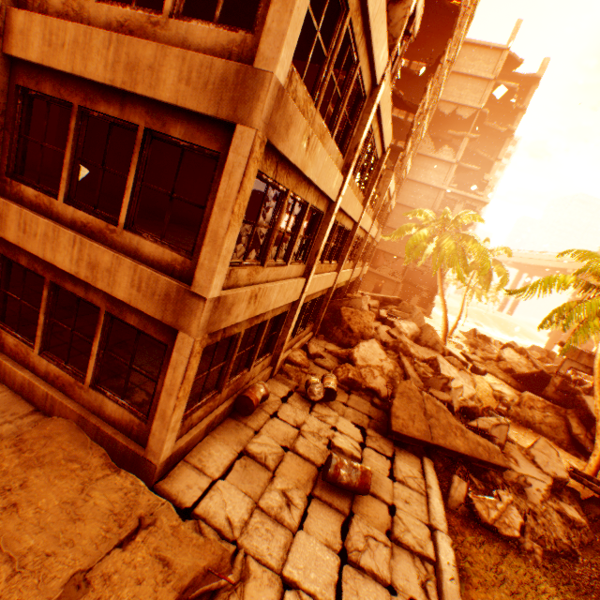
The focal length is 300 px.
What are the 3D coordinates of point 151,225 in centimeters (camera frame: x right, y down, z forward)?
(-425, -213, 859)

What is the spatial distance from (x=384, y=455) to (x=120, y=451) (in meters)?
6.28

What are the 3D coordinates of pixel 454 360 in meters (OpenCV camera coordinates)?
(8.97, 3.52, 17.45)

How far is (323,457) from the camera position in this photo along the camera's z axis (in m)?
7.14

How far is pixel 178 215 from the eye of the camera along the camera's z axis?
13383mm

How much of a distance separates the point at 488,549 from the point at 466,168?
39.8 m

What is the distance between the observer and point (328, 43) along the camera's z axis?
515 cm

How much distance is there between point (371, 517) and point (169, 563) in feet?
13.1

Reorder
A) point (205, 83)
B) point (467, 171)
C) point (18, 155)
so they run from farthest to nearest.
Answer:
point (467, 171), point (18, 155), point (205, 83)

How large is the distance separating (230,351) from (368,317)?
10.1m

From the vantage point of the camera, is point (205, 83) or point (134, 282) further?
point (134, 282)

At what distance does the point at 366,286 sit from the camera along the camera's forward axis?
41.4m

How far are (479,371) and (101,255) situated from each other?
20.8 meters

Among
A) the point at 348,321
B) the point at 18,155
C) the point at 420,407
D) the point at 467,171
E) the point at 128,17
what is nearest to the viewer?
the point at 128,17

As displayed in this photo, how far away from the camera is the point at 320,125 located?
18.9 feet

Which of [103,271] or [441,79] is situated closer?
[103,271]

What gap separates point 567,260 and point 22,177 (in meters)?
85.6

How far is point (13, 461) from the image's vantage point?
13.8ft

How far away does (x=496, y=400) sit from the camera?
16.7 meters

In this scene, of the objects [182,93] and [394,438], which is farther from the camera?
[394,438]

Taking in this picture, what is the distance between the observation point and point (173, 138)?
434 centimetres

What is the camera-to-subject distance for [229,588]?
13.4ft

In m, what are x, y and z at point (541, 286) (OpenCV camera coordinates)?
(10.38, -0.58, 12.90)
